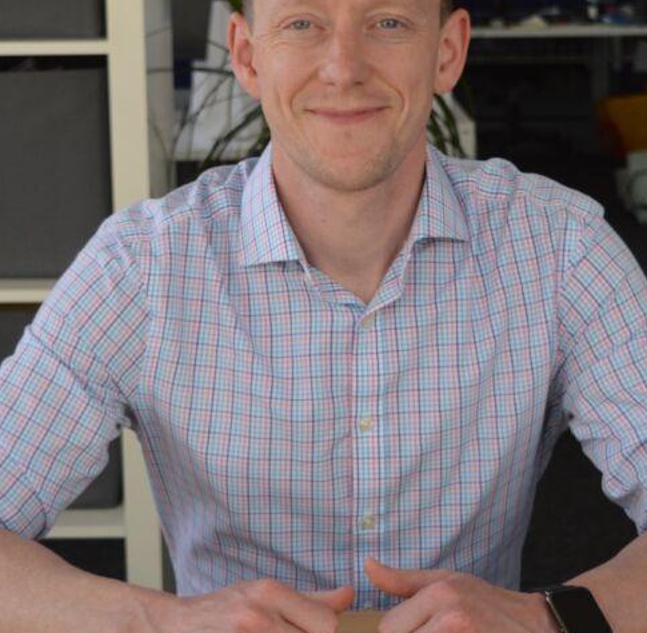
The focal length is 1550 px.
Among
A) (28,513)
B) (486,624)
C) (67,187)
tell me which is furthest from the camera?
(67,187)

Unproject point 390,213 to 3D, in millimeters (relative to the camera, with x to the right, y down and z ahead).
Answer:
(70, -109, 1632)

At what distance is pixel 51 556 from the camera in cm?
141

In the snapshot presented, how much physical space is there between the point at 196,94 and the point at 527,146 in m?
4.15

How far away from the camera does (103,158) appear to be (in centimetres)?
260

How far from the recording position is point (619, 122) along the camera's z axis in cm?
761

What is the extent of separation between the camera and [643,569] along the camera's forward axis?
138 cm

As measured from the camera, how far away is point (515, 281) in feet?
5.43

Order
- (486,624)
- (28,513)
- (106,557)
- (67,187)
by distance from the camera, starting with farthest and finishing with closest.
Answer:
(106,557), (67,187), (28,513), (486,624)

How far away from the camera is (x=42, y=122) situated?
8.51 feet

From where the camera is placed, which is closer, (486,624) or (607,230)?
(486,624)

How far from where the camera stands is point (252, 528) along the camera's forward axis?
5.35ft

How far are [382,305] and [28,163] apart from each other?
46.2 inches

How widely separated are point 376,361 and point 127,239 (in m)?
0.29

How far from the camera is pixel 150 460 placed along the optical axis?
1707mm

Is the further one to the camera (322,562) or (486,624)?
(322,562)

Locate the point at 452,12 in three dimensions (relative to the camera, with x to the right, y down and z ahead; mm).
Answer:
(143, -335, 1703)

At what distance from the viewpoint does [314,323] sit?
1607mm

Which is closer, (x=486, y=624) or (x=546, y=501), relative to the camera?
(x=486, y=624)

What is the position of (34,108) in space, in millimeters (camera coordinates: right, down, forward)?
(-484, -347, 2588)

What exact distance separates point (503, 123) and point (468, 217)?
281 inches

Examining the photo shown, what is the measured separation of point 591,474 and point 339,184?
249cm

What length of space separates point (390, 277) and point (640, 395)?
11.1 inches
